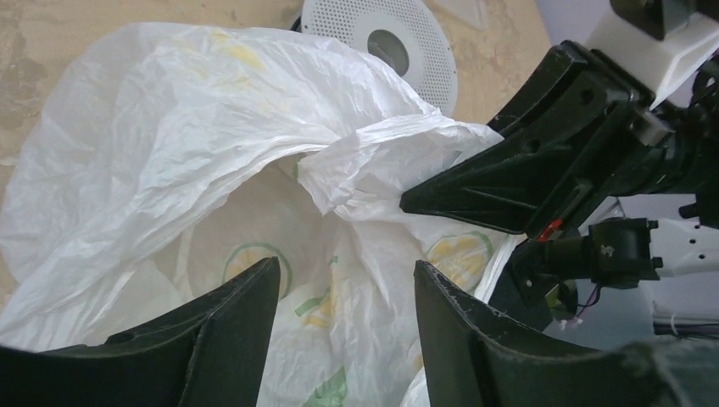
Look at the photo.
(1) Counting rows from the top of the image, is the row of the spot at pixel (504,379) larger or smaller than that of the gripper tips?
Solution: larger
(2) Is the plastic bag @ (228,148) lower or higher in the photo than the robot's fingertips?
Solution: higher
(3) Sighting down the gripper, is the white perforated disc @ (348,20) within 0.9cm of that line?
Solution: no
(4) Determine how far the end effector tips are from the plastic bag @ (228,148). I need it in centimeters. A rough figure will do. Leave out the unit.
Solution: 7
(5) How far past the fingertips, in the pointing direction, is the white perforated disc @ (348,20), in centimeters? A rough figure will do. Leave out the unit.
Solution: 30
